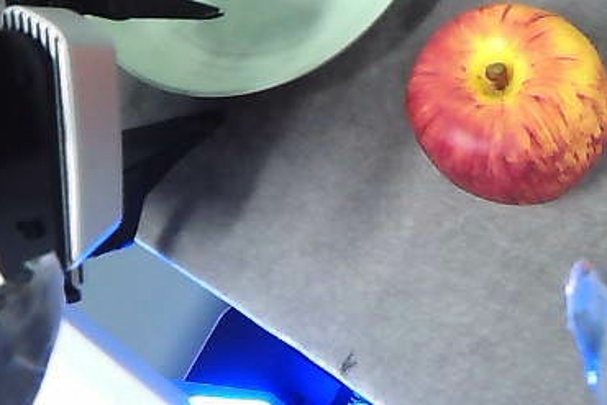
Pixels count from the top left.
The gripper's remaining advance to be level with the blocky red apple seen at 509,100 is 12 centimetres.
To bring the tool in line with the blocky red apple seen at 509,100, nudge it right.
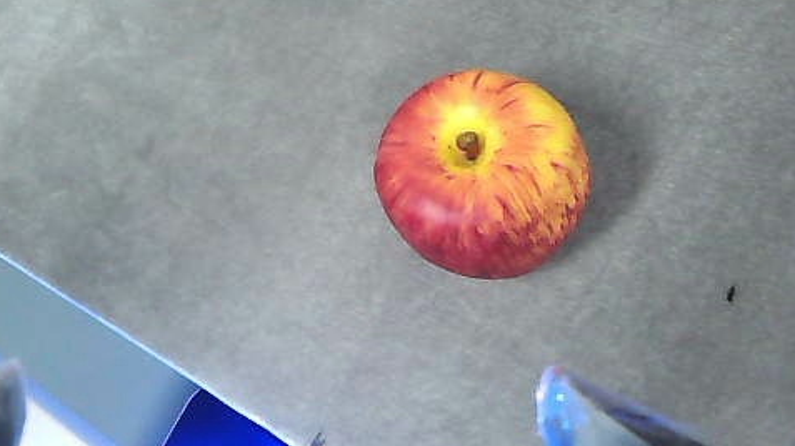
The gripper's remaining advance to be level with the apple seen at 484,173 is 12 centimetres.
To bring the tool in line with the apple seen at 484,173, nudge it right.
